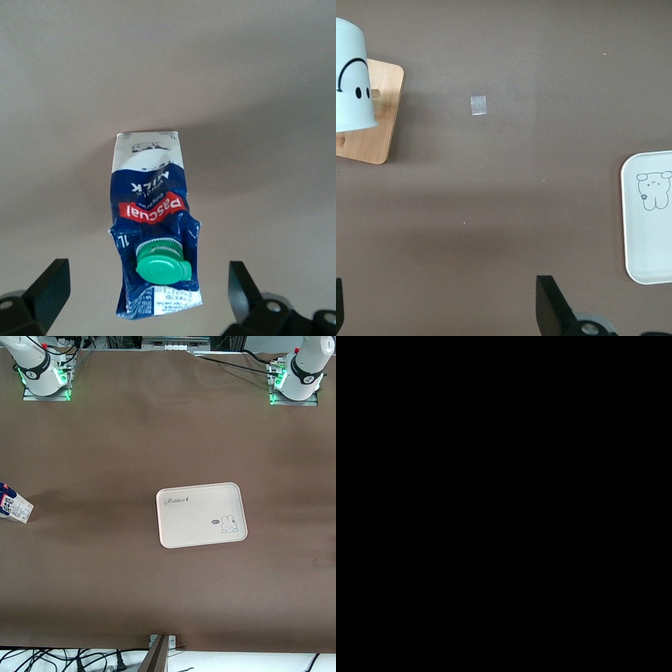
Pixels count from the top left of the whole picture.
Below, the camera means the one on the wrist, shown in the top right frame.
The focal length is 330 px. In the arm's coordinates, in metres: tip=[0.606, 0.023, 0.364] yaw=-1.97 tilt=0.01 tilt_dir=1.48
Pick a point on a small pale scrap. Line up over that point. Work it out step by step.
Small pale scrap: pixel (479, 105)
Going straight down, the gripper lands at: (459, 177)
Error right in the picture ≈ 0.035 m
Error up in the picture ≈ 0.116 m
Picture right, in the arm's axes = (cos(yaw), sin(yaw)) = (cos(-1.97), sin(-1.97)) = (-0.389, -0.921)
Picture up, in the arm's axes = (-sin(yaw), cos(yaw)) = (0.921, -0.389)
Move = error right * picture right + error up * picture up = 0.035 * (-0.389, -0.921) + 0.116 * (0.921, -0.389) = (0.093, -0.077) m
New position = tip + move = (0.606, 0.023) + (0.093, -0.077) = (0.699, -0.054) m
Length of the move = sqrt(0.093^2 + (-0.077)^2) = 0.121 m
Lined up before moving (within 0.02 m)? 0.121 >= 0.02, so no
